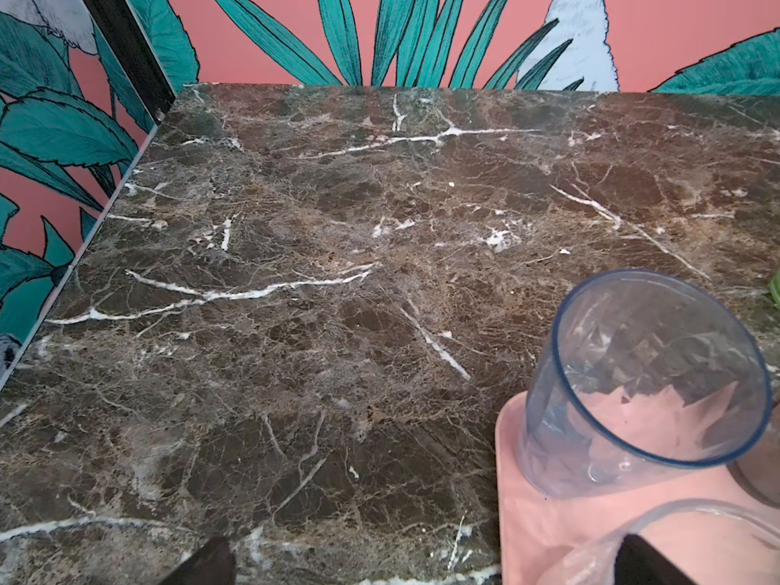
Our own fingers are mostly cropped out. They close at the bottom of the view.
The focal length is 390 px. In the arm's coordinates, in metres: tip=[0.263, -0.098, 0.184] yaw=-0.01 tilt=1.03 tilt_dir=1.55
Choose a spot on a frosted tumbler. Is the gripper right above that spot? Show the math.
Frosted tumbler: at (637, 318)
Where the gripper would land: (412, 582)
Error right in the image ≈ 0.106 m
Error up in the image ≈ 0.097 m
Image right, in the arm's axes = (cos(yaw), sin(yaw)) = (cos(-0.01), sin(-0.01)) = (1.000, -0.010)
Image up, in the arm's axes = (-sin(yaw), cos(yaw)) = (0.010, 1.000)
Move = error right × image right + error up × image up = 0.106 × (1.000, -0.010) + 0.097 × (0.010, 1.000) = (0.107, 0.096) m
Target = tip + move = (0.263, -0.098) + (0.107, 0.096) = (0.370, -0.002) m
Distance to move = √(0.107² + 0.096²) = 0.144 m
Lined up (within 0.02 m)? 0.144 ≥ 0.02, so no
